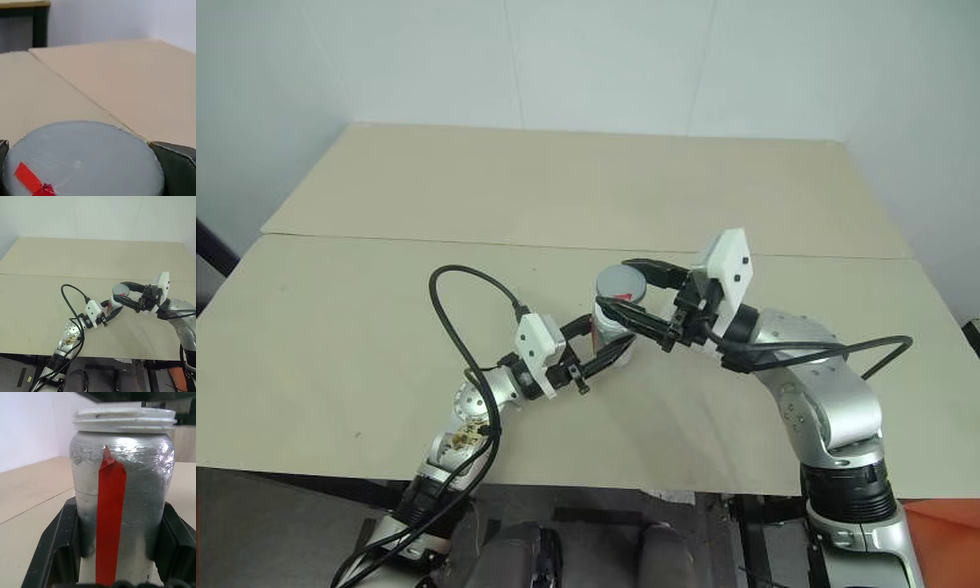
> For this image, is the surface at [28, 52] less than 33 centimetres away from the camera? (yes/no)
No.
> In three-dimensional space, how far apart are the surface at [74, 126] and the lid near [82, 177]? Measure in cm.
2.6 centimetres.
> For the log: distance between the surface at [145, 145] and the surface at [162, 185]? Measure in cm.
1.8 centimetres.
